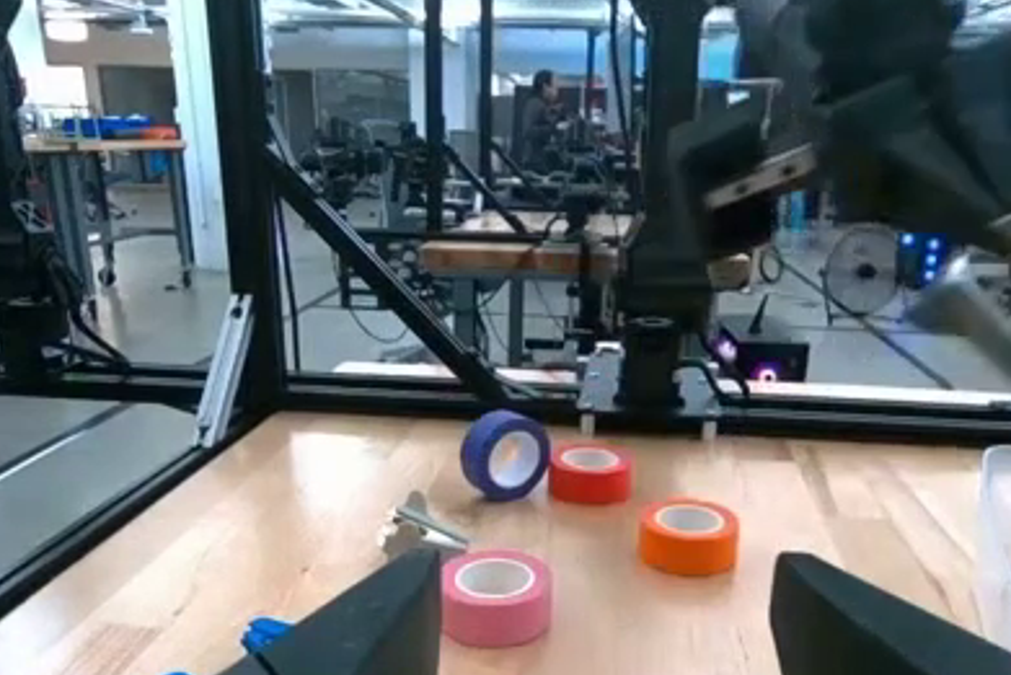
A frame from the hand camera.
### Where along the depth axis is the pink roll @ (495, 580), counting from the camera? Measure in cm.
approximately 45.9 cm

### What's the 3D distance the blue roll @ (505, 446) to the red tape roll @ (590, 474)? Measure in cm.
approximately 7.7 cm

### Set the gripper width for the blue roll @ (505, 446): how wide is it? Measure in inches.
approximately 2.4 in

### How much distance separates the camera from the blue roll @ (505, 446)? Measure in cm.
approximately 63.6 cm

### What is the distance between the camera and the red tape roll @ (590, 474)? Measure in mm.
approximately 595 mm

